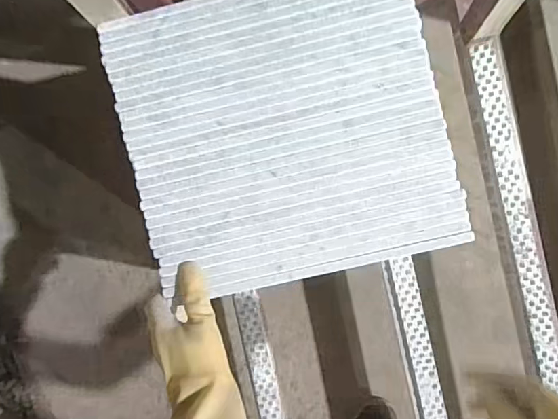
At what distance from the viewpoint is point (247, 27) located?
45.9 centimetres

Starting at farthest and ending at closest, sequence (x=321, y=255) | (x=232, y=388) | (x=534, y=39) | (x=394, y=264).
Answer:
(x=534, y=39)
(x=394, y=264)
(x=321, y=255)
(x=232, y=388)

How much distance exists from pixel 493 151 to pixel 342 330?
0.43 meters

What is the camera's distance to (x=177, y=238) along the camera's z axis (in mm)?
471

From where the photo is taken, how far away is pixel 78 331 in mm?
943

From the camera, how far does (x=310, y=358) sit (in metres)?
0.93

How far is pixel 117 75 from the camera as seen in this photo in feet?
1.54

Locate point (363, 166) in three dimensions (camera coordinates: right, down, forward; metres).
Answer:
(0.081, -0.041, 0.455)

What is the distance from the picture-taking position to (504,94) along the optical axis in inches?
28.43

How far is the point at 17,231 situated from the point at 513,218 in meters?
0.89

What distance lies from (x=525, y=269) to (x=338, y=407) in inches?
17.39

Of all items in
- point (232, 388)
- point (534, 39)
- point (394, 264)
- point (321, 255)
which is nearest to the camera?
point (232, 388)

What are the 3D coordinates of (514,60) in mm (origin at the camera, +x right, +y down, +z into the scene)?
(444, -281, 897)

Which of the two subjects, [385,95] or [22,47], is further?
[22,47]

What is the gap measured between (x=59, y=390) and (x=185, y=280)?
0.68 meters

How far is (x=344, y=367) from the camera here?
0.93 meters

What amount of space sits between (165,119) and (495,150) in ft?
1.70

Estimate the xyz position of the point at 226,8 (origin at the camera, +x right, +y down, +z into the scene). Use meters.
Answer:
(-0.050, -0.192, 0.460)

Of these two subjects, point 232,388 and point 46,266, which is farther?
point 46,266

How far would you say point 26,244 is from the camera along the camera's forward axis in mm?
931

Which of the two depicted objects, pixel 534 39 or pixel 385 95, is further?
pixel 534 39

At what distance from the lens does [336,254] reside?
0.46 meters

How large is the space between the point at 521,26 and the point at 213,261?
0.77 metres
